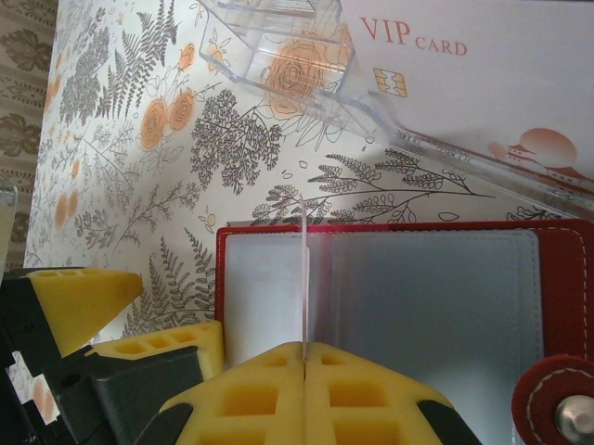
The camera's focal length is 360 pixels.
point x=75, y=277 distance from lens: 216 mm.
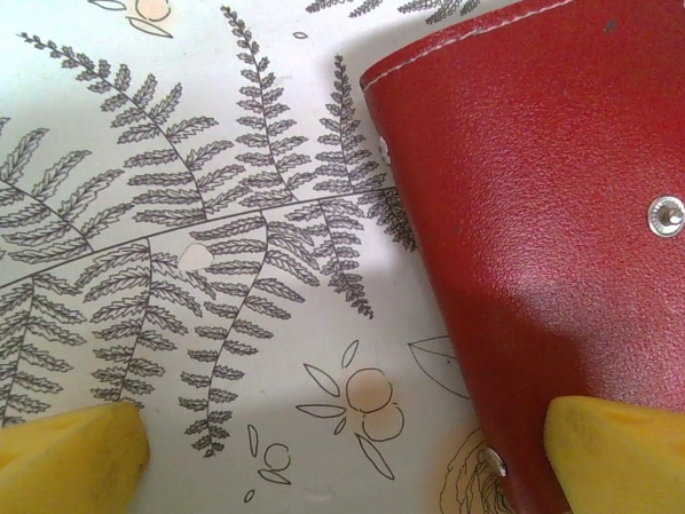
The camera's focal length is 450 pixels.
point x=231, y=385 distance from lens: 98 mm.
